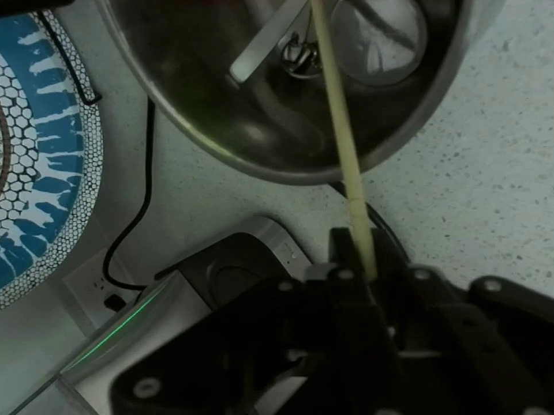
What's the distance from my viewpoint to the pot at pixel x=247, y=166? 20.1 centimeters.
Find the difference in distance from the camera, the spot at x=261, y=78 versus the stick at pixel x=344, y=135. 8.4 centimeters.
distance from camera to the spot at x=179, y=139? 40.5 centimeters.
